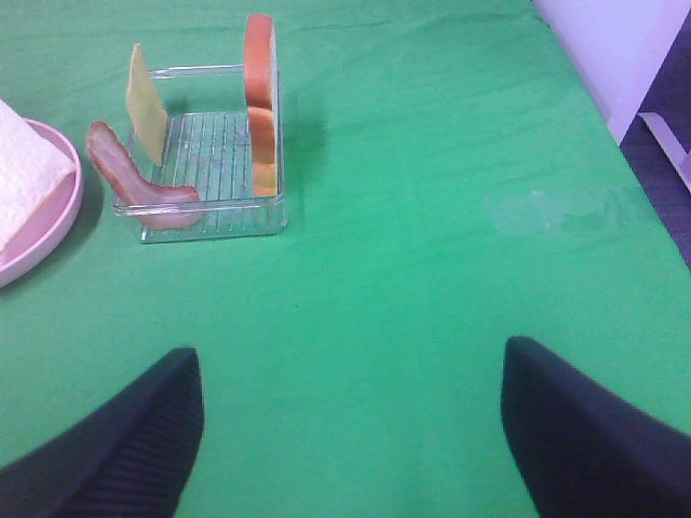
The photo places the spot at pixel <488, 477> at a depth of 33.8 cm.
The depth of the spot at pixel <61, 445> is 7.9 cm.
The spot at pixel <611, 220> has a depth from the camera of 47.5 cm.
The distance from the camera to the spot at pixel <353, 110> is 57.2 cm.
